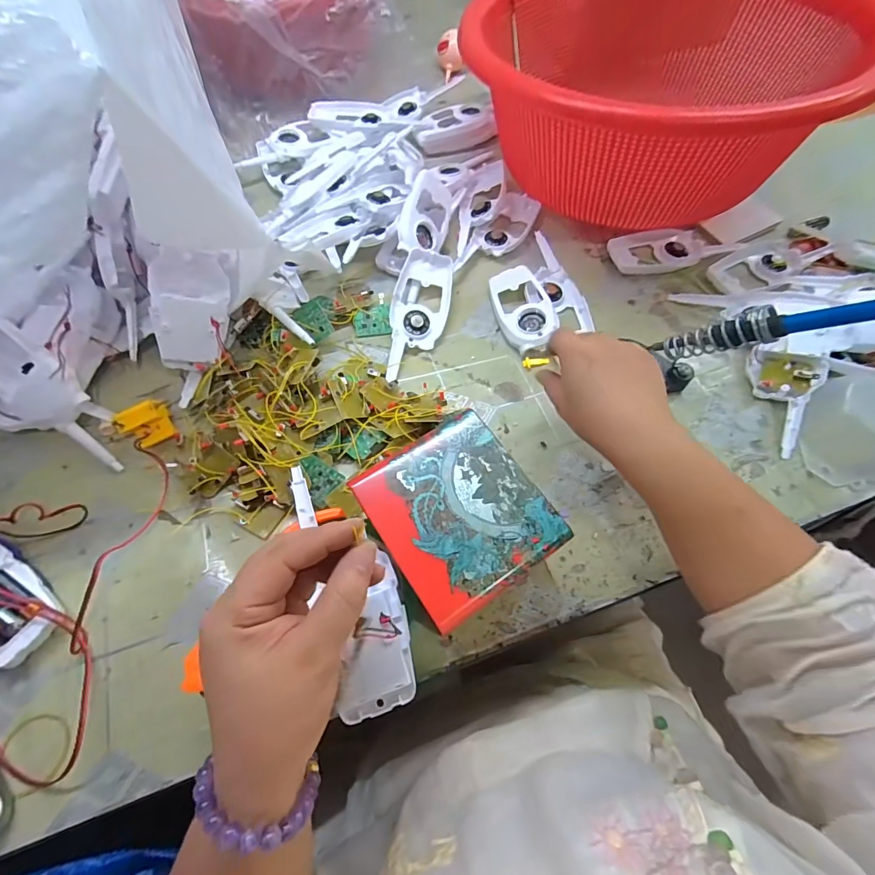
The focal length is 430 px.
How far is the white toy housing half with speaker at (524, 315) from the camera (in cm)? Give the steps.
Endpoints: (508, 269), (540, 350)
Actual span: about 9.4 cm
Apparent span = sqrt((540 - 508)^2 + (350 - 269)^2) = 87 px
Depth = focal length * actual span / apparent span = 430 * 9.4 / 87 = 46.5 cm
